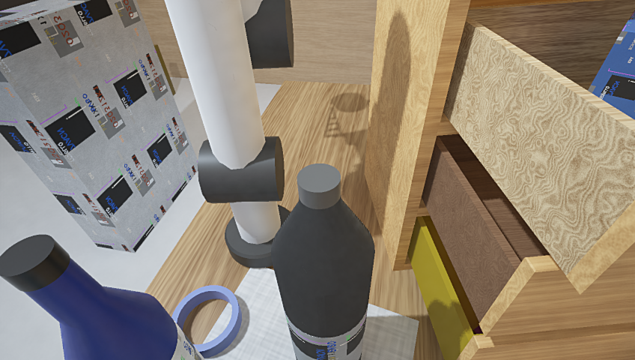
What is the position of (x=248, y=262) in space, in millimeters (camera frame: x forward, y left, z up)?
(505, 113, -133)

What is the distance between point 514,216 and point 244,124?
352 mm

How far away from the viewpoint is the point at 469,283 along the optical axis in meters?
0.31

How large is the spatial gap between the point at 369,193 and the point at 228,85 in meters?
0.39

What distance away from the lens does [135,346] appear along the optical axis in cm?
24.3

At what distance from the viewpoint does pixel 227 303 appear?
478 millimetres

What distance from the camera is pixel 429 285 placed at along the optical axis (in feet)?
1.39

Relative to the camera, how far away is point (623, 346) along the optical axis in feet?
1.08

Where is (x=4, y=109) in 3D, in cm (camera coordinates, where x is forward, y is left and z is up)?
(106.4, 107.1, 24.2)

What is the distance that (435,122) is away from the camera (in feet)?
1.06

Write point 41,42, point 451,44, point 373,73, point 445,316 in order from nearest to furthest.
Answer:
point 451,44, point 445,316, point 373,73, point 41,42

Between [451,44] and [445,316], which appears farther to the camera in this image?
[445,316]

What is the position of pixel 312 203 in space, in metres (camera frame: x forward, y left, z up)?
(0.209, 0.003, -0.016)

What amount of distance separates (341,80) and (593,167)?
278.0 centimetres

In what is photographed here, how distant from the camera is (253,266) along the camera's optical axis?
51.2 centimetres

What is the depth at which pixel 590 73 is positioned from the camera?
35.9 centimetres

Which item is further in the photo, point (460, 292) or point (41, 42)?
point (41, 42)

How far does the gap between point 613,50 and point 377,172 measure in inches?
13.55

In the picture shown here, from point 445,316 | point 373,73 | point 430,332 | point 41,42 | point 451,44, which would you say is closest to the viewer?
point 451,44

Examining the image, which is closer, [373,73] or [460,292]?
[460,292]

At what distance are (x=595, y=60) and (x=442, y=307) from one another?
0.33 metres

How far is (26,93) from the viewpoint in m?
1.03

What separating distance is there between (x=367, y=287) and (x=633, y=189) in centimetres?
17.9
